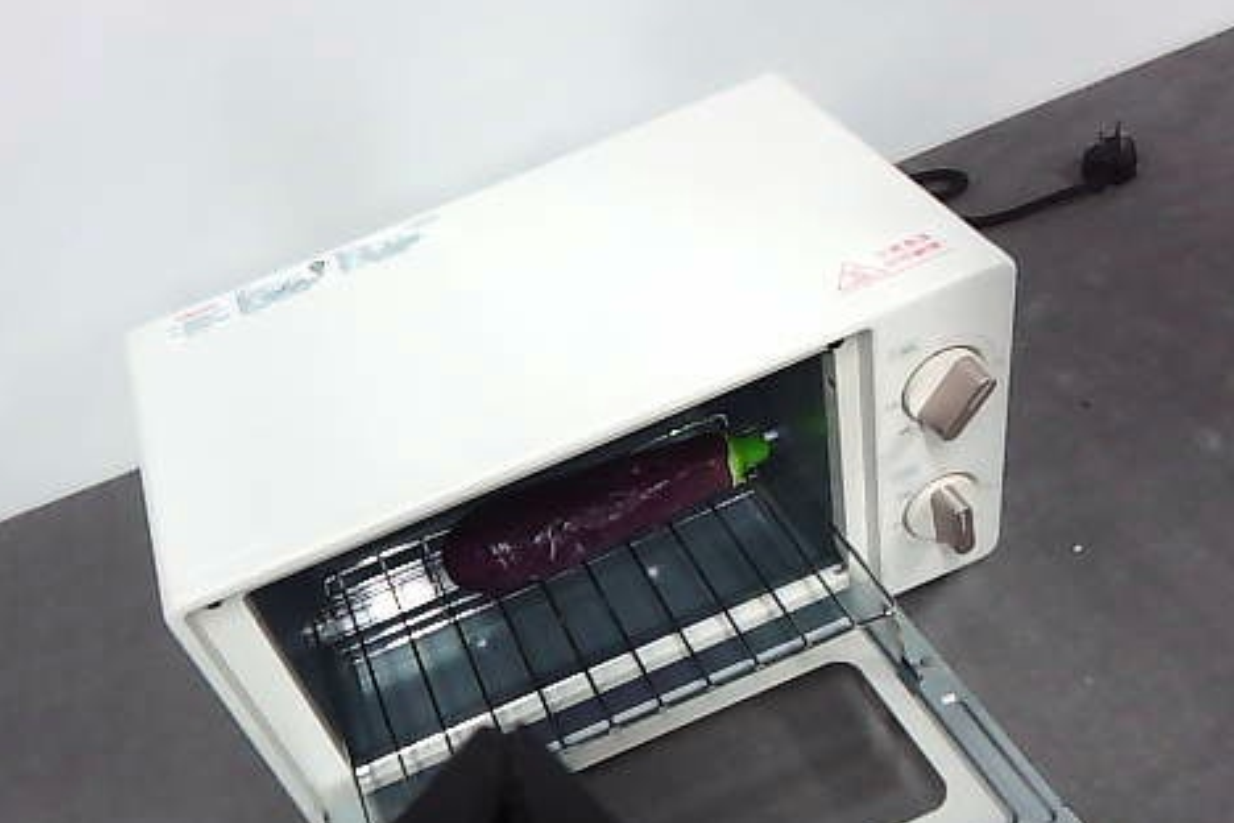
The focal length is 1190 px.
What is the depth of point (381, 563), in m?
0.673
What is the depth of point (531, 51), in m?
0.762
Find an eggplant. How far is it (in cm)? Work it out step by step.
Pixel: (531, 534)
Edges: (445, 566), (766, 438)
Span in pixels = sqrt((766 - 445)**2 + (566 - 438)**2) = 346 px
Actual span ~ 16.8 cm
Depth = focal length * actual span / span in pixels = 1190 * 16.8 / 346 = 57.8 cm
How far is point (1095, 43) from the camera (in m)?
0.881
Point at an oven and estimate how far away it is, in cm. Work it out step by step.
Pixel: (721, 278)
Edges: (248, 739), (1003, 441)
Span in pixels = sqrt((1003 - 248)**2 + (739 - 441)**2) = 812 px
Actual span ~ 35.7 cm
Depth = focal length * actual span / span in pixels = 1190 * 35.7 / 812 = 52.3 cm
